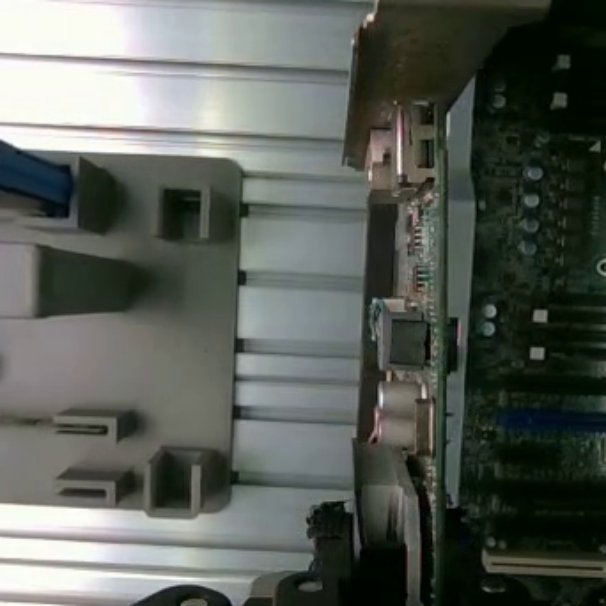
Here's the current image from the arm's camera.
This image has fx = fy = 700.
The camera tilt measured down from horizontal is 85 deg.
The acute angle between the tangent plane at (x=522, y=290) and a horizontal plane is 3 deg.
